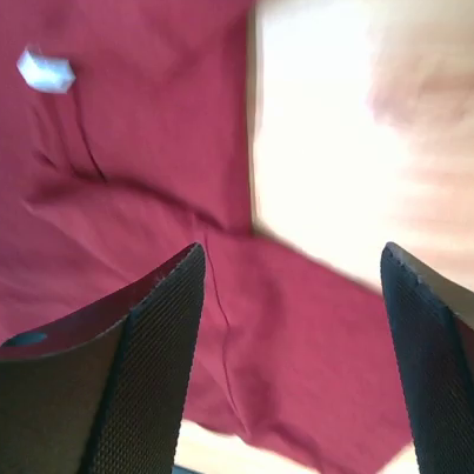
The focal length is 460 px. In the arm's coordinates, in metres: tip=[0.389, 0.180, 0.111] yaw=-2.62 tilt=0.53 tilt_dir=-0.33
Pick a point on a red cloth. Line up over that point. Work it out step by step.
Red cloth: at (60, 197)
Where the gripper would land: (362, 152)
Error right in the image ≈ -0.202 m
Error up in the image ≈ -0.058 m
Image right, in the arm's axes = (cos(yaw), sin(yaw)) = (cos(-2.62), sin(-2.62)) = (-0.867, -0.498)
Image up, in the arm's axes = (-sin(yaw), cos(yaw)) = (0.498, -0.867)
Move = error right × image right + error up × image up = -0.202 × (-0.867, -0.498) + (-0.058) × (0.498, -0.867) = (0.146, 0.151) m
New position = tip + move = (0.389, 0.180) + (0.146, 0.151) = (0.535, 0.331) m
Length of the move = √(0.146² + 0.151²) = 0.210 m
Lined up already (within 0.02 m)? 0.210 ≥ 0.02, so no
